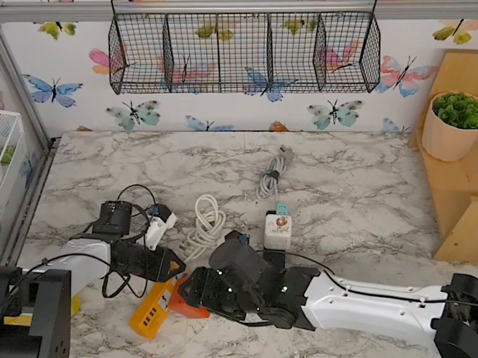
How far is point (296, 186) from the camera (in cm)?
113.5
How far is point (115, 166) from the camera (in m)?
1.177
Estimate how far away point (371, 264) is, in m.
0.990
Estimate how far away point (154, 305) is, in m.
0.874
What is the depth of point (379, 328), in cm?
53.8
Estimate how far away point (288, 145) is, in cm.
122.4
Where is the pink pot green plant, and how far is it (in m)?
(455, 124), 1.011 m
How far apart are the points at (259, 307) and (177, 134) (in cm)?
72.0
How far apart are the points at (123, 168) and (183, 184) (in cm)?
17.0
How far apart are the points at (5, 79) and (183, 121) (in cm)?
45.0
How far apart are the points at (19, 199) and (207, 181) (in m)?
0.497
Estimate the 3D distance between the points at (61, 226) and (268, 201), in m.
0.501
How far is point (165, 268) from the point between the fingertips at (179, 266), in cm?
8.2
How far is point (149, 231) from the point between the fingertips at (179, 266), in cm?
12.7
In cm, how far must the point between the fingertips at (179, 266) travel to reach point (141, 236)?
14.3
